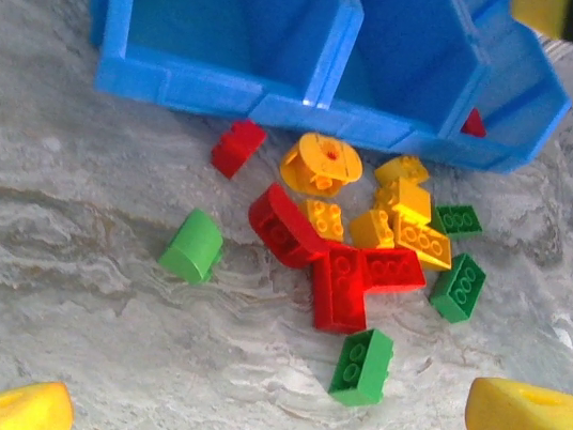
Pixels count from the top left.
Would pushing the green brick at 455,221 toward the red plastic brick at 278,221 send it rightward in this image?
No
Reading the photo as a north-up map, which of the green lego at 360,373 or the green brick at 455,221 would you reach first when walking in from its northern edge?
The green brick
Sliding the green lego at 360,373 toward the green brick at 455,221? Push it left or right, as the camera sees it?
Right
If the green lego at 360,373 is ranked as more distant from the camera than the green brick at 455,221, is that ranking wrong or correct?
Wrong
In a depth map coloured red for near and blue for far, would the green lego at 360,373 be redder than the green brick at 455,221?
Yes
